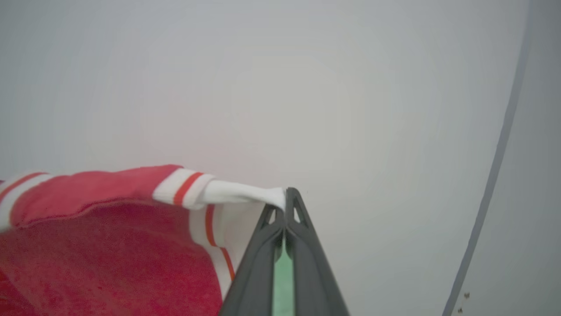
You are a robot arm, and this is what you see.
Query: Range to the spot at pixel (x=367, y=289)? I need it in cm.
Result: 34.7 cm
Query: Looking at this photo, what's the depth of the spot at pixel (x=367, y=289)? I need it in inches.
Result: 13.6 in
